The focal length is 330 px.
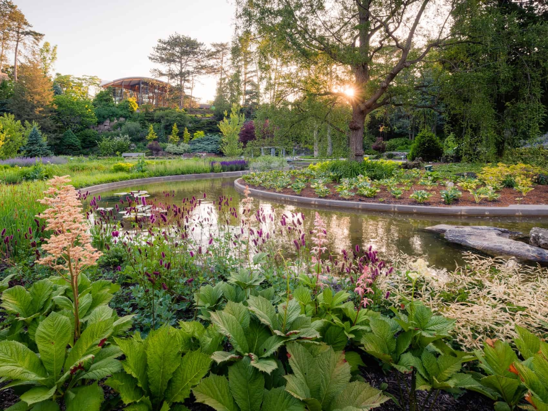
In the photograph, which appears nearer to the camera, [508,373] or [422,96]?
[508,373]

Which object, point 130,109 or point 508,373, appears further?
point 130,109

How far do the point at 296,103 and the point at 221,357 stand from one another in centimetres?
1292

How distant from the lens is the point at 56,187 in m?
1.34

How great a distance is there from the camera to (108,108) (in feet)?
123

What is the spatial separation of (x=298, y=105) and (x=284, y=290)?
38.5ft

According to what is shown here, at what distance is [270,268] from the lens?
2968mm

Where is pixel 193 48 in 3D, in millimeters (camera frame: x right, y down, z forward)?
(-11517, -22173, 45328)

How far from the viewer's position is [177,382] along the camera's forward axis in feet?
3.51

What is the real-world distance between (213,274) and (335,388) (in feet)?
6.57

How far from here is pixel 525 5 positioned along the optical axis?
18.4m

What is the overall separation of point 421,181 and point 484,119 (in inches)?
127

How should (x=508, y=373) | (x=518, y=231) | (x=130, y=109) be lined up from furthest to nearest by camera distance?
(x=130, y=109), (x=518, y=231), (x=508, y=373)

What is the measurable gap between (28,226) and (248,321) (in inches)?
148

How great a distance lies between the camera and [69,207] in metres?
1.22

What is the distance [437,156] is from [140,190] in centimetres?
1730

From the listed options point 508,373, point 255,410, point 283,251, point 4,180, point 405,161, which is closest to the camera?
point 255,410

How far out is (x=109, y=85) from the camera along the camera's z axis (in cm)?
4949

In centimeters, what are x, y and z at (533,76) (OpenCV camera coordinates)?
(833, -417, 1151)

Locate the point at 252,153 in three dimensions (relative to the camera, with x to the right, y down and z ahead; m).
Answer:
(-1.56, -3.58, 22.44)

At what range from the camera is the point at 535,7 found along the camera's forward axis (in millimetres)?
18390

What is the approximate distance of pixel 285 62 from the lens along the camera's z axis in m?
12.7

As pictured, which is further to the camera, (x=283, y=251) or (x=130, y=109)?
(x=130, y=109)
